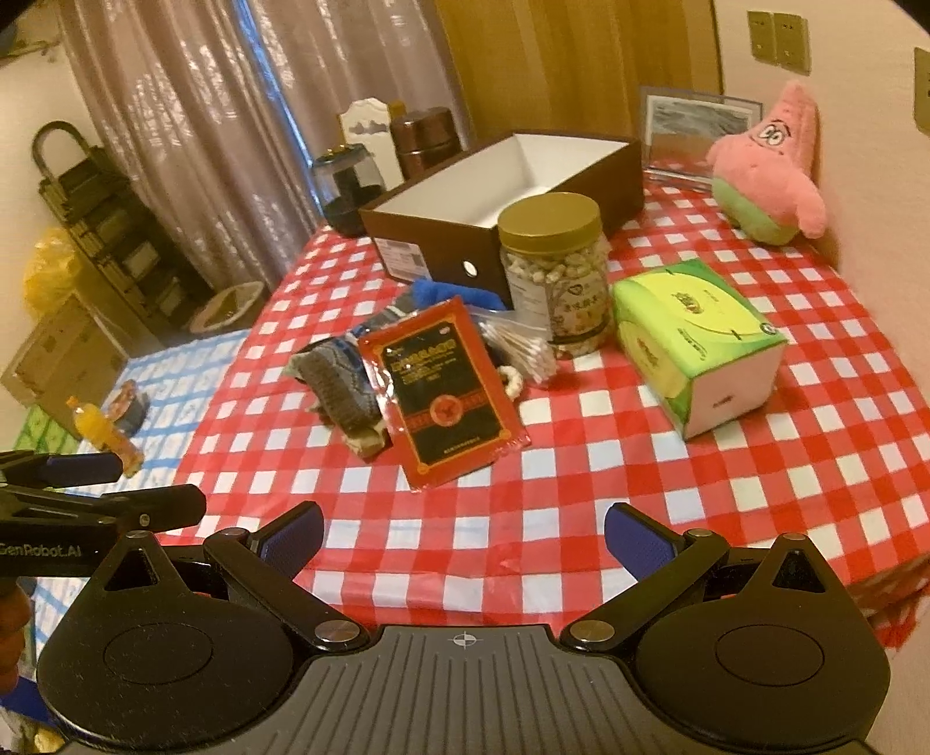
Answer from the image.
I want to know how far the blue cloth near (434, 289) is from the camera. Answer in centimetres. About 49.9cm
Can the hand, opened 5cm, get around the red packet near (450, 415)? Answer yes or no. No
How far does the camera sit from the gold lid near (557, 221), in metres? About 0.335m
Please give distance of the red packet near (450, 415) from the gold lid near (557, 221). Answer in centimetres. About 18.9cm
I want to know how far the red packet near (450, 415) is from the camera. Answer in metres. About 0.376m
